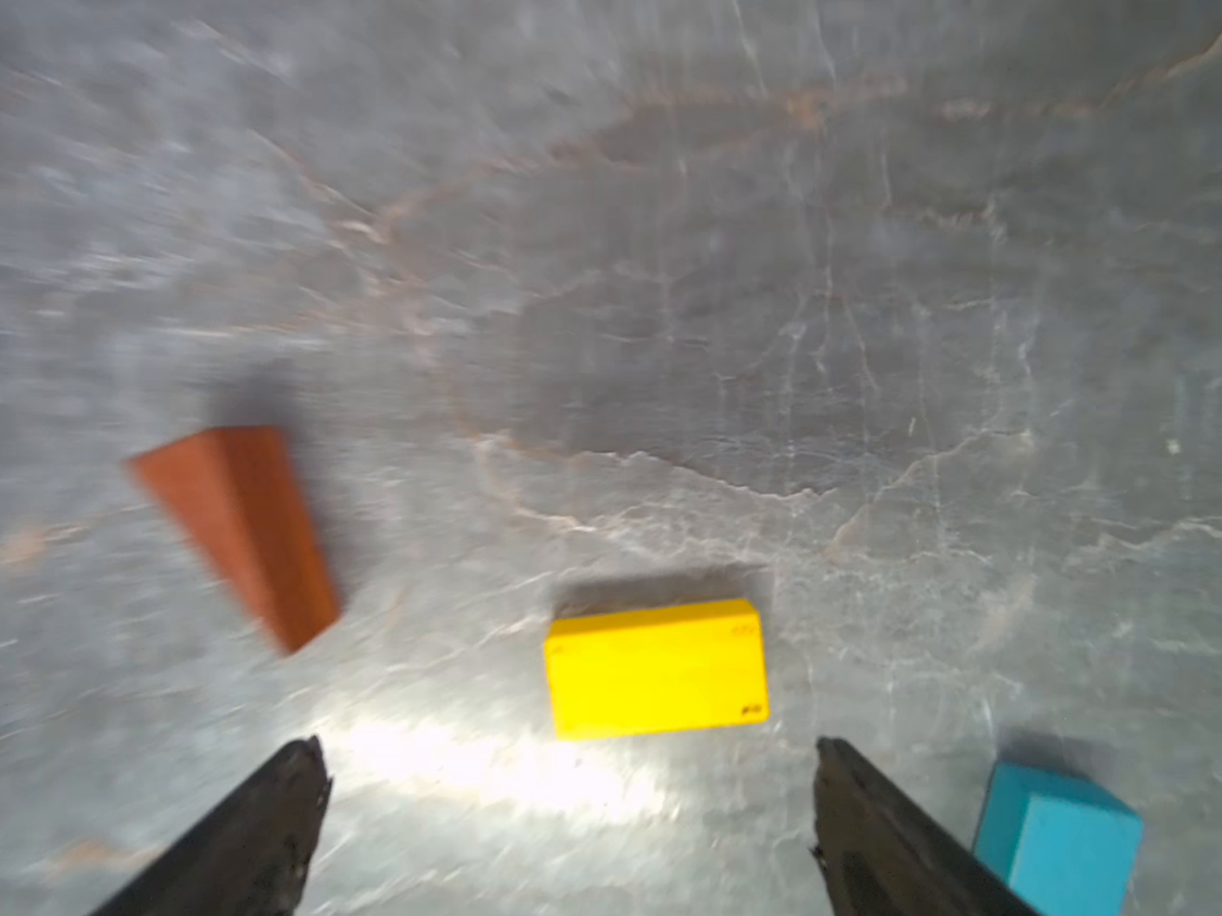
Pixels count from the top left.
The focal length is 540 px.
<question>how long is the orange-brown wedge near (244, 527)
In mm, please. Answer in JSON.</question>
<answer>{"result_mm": 62}</answer>
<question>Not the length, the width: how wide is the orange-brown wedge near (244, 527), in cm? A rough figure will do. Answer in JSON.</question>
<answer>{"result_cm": 3}</answer>
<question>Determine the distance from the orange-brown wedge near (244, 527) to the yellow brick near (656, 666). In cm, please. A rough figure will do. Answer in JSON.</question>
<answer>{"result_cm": 12}</answer>
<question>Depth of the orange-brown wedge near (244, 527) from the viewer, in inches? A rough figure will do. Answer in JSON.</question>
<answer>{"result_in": 6}</answer>
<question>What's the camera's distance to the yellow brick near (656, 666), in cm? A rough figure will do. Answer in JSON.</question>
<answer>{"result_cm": 15}</answer>
